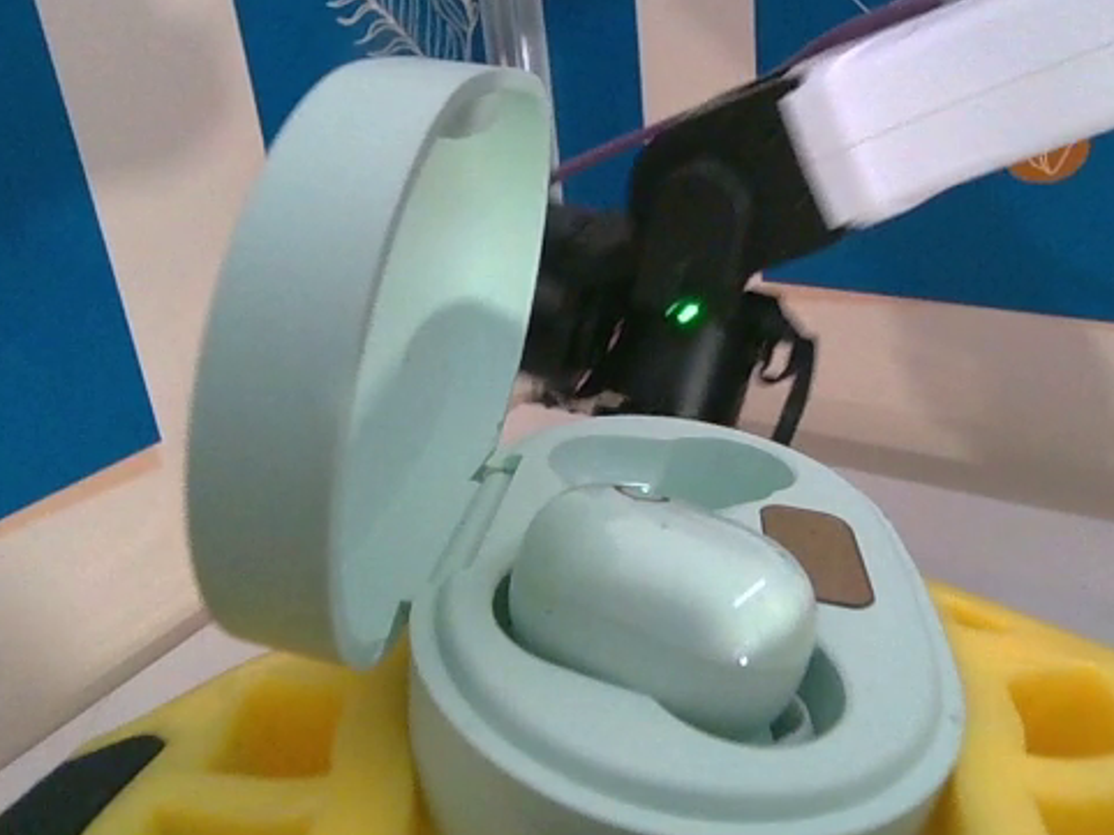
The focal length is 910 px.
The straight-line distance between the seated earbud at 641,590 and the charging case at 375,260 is 3 cm.
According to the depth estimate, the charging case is 5 cm from the camera.
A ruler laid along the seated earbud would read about 2 cm.
